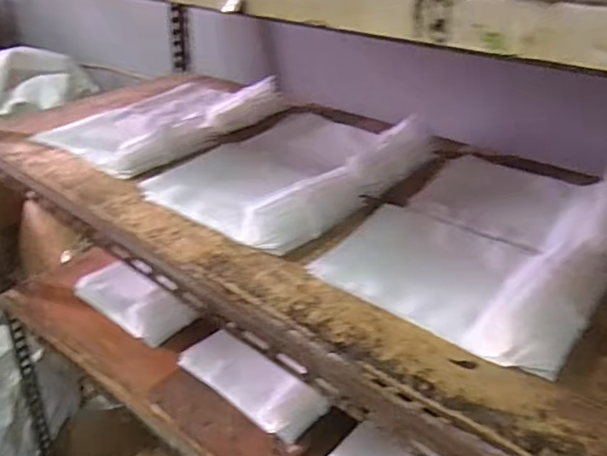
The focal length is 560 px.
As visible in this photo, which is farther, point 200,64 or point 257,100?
point 200,64

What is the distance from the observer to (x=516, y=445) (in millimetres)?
422

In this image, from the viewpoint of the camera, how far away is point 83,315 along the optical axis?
3.548 ft

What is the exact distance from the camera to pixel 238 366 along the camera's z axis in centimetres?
90.9

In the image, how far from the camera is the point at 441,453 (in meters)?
0.44

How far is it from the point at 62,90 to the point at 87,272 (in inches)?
32.37

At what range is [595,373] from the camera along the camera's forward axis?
482mm

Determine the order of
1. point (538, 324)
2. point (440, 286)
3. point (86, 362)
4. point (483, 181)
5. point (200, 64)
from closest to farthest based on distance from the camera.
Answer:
point (538, 324) < point (440, 286) < point (483, 181) < point (86, 362) < point (200, 64)

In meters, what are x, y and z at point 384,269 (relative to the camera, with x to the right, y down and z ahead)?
(0.089, 0.045, 0.611)

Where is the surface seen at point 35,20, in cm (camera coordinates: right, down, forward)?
(-95.8, -73.9, 200.0)

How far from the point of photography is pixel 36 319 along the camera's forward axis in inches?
42.45

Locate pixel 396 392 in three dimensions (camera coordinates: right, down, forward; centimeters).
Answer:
(7.9, 13.9, 47.3)

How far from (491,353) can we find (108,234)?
48.6 centimetres

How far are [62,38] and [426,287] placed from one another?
1736 mm

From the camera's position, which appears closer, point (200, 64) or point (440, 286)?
point (440, 286)

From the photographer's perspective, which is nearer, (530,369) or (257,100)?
(530,369)

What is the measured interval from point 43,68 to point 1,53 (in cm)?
13.2

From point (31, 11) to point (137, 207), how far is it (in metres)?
1.61

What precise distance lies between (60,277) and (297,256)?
2.335ft

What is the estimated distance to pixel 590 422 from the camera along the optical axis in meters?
0.44

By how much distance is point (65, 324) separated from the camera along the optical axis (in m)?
1.06

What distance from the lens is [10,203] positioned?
4.774 ft

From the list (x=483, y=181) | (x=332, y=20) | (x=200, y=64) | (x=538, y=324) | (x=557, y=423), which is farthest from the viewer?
(x=200, y=64)
